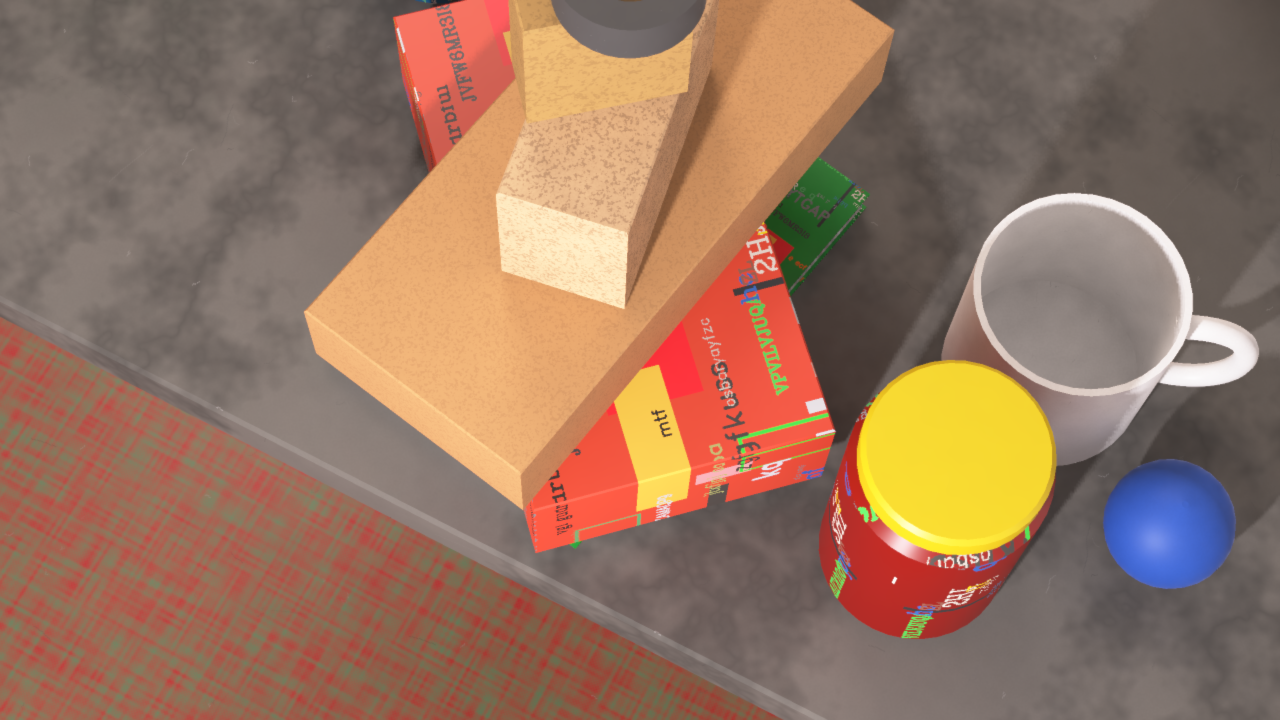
Estimate the true distance between the point at x=792, y=53 and the mug at x=1087, y=317. (in cm) Approx. 19.3 cm
Give me the range from the camera to the mug at x=1087, y=317. (in cm) Approx. 100.9 cm
Which of these is closer to the viewer: the point at x=53, y=465 or the ball at x=1169, y=523? The ball at x=1169, y=523
